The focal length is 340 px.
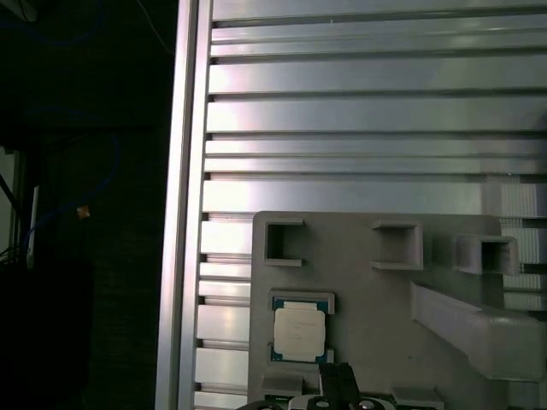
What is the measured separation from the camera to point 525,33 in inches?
12.10

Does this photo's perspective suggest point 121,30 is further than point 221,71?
Yes

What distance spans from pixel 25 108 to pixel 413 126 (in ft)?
4.847

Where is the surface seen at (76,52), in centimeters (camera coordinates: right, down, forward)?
(-76.0, -60.3, 128.1)

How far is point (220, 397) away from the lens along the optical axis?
1.005ft

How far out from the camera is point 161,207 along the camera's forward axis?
3.868 feet

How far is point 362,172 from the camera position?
312mm

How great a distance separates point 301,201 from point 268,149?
0.059 meters

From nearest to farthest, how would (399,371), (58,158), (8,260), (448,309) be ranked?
(448,309)
(399,371)
(8,260)
(58,158)

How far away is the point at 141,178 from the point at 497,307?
114.5 centimetres

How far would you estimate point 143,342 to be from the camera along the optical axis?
1143 mm

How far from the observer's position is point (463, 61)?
311 millimetres

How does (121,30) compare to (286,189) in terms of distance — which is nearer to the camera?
(286,189)

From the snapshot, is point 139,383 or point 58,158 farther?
point 58,158

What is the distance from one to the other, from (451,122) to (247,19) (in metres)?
0.222

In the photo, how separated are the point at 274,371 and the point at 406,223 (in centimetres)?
17.1

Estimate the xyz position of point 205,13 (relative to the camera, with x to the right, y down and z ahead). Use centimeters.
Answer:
(-7.0, -19.9, 34.0)

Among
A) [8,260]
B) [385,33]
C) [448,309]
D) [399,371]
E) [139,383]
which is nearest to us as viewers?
[448,309]

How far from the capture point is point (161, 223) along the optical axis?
1.176 meters

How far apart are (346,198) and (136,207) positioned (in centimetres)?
103.8

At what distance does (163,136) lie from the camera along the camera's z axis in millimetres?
1202

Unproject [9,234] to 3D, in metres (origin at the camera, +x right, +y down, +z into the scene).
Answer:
(-0.873, 0.082, 1.100)

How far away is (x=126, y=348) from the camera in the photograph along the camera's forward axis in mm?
1146
